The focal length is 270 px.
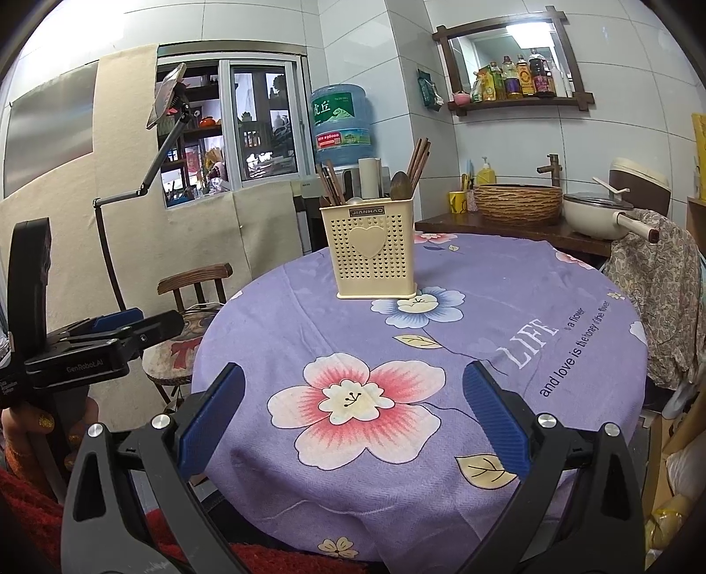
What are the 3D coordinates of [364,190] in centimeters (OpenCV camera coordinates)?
(4.7, -38.2, 105.0)

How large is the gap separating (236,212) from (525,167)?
136.7cm

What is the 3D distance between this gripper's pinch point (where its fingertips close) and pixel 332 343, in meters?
0.214

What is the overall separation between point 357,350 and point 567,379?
0.242 meters

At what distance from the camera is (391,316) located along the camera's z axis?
0.384 metres

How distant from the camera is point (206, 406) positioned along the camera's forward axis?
7.6 centimetres

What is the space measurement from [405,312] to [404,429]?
213 mm

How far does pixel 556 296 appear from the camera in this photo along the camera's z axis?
1.117 feet

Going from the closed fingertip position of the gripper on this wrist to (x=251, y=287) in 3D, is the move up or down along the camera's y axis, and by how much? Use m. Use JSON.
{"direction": "up", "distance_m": 0.032}

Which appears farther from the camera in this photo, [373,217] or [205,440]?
[373,217]

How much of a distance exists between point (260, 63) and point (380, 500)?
5.198ft

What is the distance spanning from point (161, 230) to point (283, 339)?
0.908 m

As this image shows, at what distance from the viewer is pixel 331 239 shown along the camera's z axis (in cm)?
42.5

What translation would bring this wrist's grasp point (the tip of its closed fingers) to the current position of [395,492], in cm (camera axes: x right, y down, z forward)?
(2.8, 10.3, 1.3)

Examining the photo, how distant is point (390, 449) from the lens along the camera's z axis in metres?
0.177

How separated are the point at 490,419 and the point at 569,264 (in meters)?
0.560

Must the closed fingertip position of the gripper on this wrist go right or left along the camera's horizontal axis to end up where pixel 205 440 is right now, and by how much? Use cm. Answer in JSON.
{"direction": "left", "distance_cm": 5.0}

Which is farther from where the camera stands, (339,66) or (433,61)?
(339,66)

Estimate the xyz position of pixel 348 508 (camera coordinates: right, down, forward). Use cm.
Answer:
(-0.3, 15.6, 14.2)

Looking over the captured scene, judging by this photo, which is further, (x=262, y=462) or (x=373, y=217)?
(x=373, y=217)

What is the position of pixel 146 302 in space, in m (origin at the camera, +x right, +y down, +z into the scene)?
(-0.852, 0.073, 0.886)

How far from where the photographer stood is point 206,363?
0.319m

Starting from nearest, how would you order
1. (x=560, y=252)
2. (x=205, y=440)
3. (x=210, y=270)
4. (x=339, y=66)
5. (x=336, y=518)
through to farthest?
(x=205, y=440) < (x=336, y=518) < (x=560, y=252) < (x=210, y=270) < (x=339, y=66)

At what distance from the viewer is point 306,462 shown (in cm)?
17.7

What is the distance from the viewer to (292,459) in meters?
0.180

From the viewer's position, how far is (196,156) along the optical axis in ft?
3.445

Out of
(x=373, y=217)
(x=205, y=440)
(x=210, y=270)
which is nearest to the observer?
(x=205, y=440)
